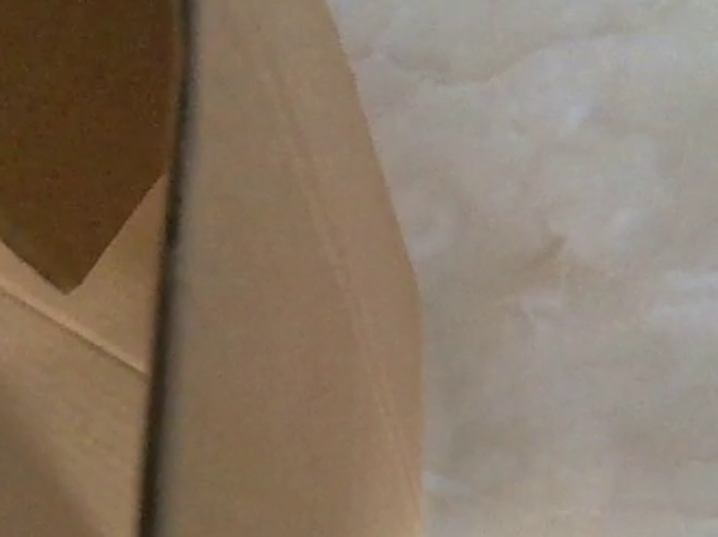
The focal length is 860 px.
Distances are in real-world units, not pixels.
Give me the direct distance from the spot at (x=699, y=529) to the spot at (x=364, y=77). about 12.9cm
What's the camera's distance to the spot at (x=703, y=290)? about 17.9cm
How far does the spot at (x=553, y=479) sit from the spot at (x=703, y=290)? about 4.9cm
